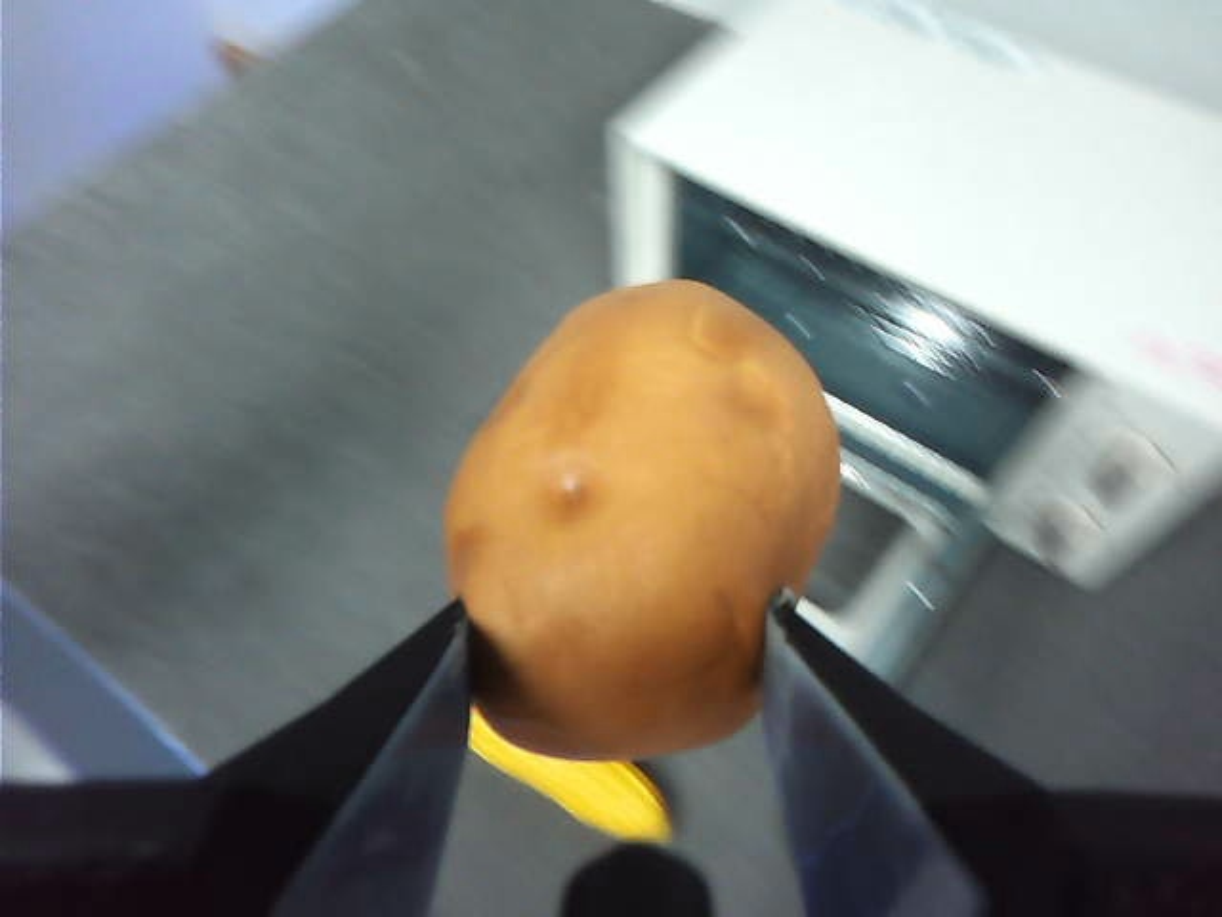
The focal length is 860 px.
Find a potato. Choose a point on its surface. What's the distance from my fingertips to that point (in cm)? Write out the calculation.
Where the fingertips would meet: at (625, 621), depth ~ 13.4 cm
Potato: at (646, 486), depth ~ 11.6 cm
Forward = object depth - fingertip depth = 11.6 - 13.4 = -1.8 cm
Right of the fingertips ~ 0.3 cm
Down from the fingertips ~ -2.2 cm
Total distance = sqrt(forward**2 + right**2 + down**2) = sqrt((-1.8)**2 + 0.3**2 + (-2.2)**2) = 2.9 cm
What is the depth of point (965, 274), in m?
0.413
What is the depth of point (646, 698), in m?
0.115
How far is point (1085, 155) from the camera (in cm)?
45.1
